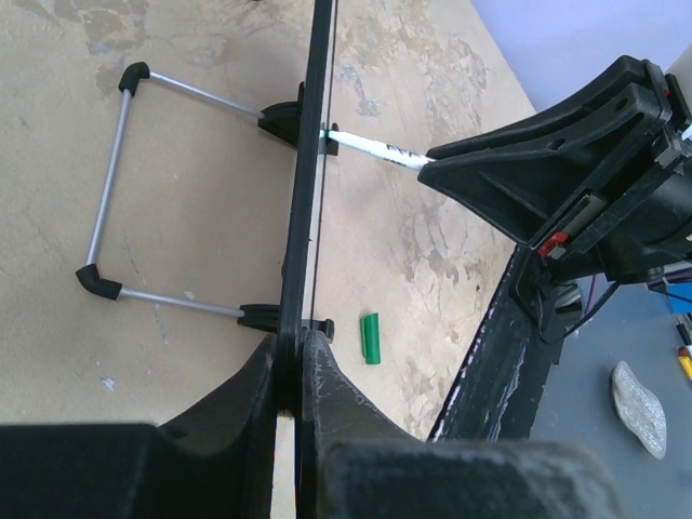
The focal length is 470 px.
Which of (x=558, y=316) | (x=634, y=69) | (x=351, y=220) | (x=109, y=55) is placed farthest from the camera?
(x=558, y=316)

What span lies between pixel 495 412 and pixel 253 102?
36.5 cm

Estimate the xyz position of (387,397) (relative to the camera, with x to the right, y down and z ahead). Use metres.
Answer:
(0.033, 0.113, 0.382)

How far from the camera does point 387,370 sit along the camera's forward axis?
389 millimetres

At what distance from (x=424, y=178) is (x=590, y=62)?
56.5 cm

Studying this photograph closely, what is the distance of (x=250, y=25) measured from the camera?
388 millimetres

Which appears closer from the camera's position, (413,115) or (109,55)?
(109,55)

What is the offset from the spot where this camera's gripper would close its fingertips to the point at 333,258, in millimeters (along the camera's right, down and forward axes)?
(5, -27, 236)

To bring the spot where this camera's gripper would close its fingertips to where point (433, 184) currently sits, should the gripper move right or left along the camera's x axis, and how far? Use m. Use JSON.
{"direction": "right", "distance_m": 0.070}

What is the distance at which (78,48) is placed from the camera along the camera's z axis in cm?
28.5

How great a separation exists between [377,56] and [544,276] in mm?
329

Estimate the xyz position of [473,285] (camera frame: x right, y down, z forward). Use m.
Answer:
(0.134, 0.029, 0.503)

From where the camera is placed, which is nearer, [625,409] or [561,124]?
[561,124]

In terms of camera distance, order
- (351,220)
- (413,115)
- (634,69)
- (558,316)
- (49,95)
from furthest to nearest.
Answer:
(558,316), (413,115), (351,220), (49,95), (634,69)

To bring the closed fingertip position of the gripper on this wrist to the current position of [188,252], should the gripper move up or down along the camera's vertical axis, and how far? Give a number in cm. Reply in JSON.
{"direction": "up", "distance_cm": 3.1}

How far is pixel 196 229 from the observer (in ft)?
1.01

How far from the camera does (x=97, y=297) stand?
256 millimetres

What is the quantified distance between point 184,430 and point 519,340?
0.50 meters

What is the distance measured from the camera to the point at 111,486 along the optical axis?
31 mm

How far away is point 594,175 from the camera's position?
0.804ft

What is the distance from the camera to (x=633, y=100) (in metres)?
0.22

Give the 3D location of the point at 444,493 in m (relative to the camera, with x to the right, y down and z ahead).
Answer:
(0.007, 0.016, 0.033)

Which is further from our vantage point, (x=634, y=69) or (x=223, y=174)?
(x=223, y=174)

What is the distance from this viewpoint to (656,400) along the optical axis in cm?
70.4

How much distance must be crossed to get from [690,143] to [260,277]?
0.868 ft

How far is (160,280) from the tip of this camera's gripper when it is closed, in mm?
168

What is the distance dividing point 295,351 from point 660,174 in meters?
0.20
